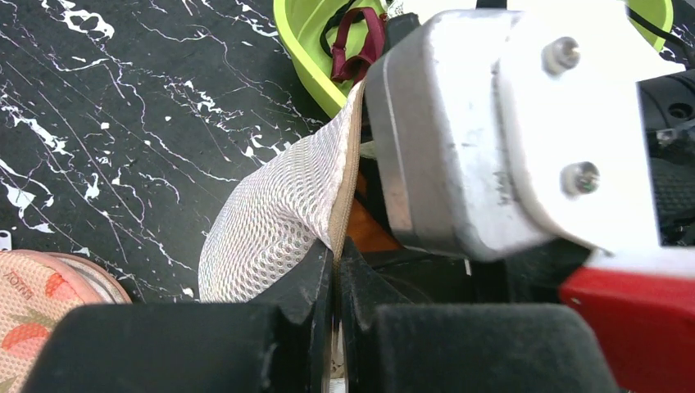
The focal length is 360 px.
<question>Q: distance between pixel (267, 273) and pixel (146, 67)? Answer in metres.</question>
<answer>They're about 0.259 m apart.</answer>
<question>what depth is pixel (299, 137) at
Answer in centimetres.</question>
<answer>It's about 32.0 cm away.</answer>
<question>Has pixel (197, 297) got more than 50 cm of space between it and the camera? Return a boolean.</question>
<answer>false</answer>
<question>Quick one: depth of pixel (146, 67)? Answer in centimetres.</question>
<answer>30.6 cm.</answer>
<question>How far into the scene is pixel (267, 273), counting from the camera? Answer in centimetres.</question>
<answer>It's 14.3 cm away.</answer>
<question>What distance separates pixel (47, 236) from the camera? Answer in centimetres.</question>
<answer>It's about 26.1 cm away.</answer>
